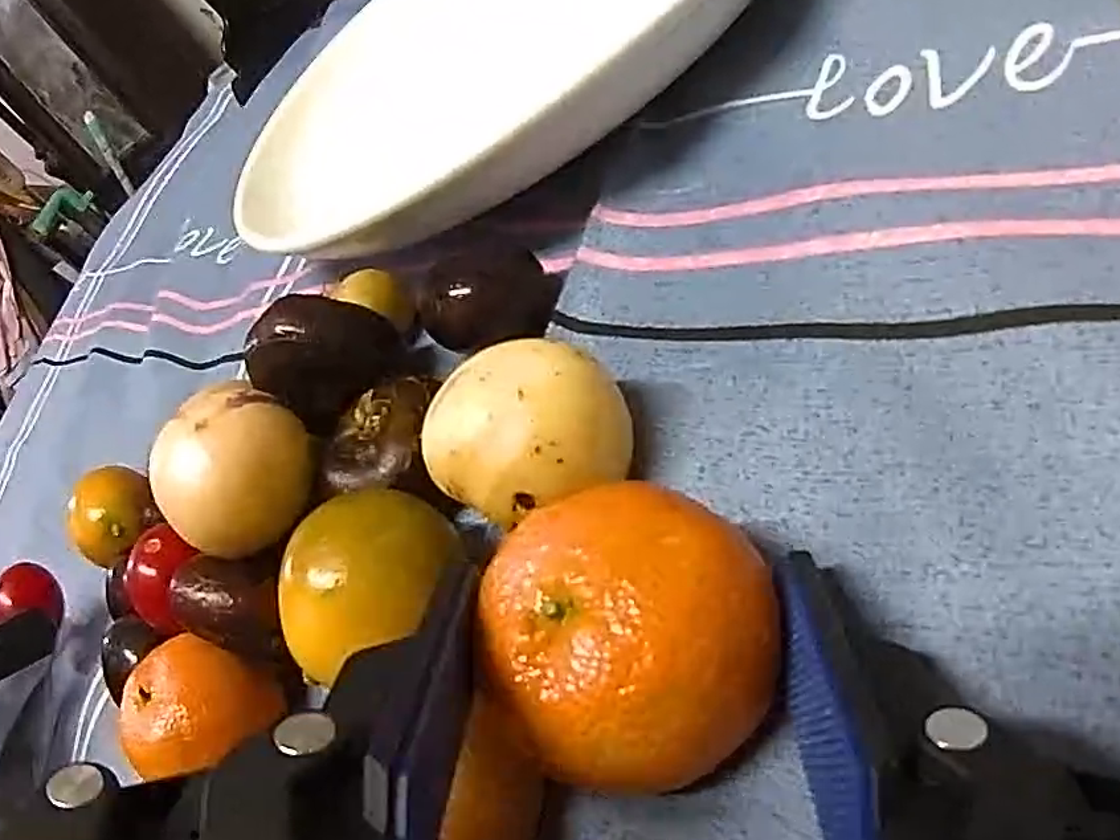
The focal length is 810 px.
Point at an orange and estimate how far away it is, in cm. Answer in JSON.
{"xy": [626, 608], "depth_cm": 10.1}
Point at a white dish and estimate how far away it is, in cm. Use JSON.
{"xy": [560, 11], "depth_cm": 29.2}
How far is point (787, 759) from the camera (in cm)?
10.5
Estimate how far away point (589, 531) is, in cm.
10.9
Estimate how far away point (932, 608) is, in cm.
10.7
